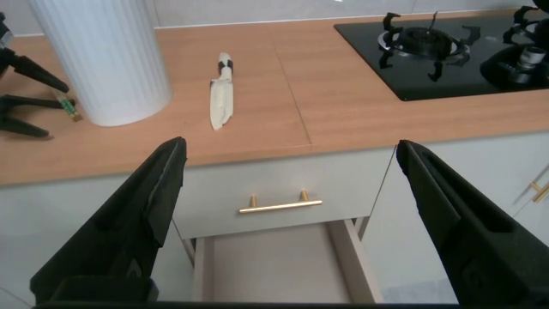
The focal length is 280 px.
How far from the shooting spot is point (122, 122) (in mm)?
395

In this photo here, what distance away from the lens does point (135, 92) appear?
1.248 feet

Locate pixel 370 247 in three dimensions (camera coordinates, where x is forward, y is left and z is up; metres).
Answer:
(0.584, -0.211, -0.194)

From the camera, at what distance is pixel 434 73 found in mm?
487

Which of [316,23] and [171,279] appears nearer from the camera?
[171,279]

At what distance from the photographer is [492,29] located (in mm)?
643

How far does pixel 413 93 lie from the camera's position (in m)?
0.436

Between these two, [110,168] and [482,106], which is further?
[482,106]

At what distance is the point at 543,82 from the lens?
0.459m

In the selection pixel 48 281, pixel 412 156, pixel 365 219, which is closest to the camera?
pixel 48 281

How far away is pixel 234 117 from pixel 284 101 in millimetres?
83

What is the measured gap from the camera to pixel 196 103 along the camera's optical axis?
0.436 meters

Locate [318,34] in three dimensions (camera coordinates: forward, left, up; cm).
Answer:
(64.5, -11.5, 27.3)

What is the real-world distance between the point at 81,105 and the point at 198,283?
0.325m

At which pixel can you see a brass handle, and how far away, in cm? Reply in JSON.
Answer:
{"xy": [280, 207], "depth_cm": 42.4}

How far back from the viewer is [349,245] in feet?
1.703

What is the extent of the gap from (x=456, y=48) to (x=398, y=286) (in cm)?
60.7

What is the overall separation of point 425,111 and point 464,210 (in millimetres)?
375
